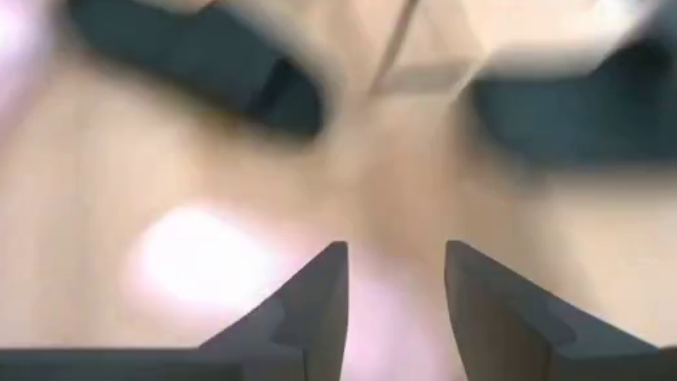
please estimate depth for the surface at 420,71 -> about 18.0 in
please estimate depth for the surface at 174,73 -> about 14.7 in
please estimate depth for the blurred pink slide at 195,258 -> about 13.8 in
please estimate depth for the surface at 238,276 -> about 13.7 in
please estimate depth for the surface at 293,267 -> about 14.1 in
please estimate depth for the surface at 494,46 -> about 19.2 in
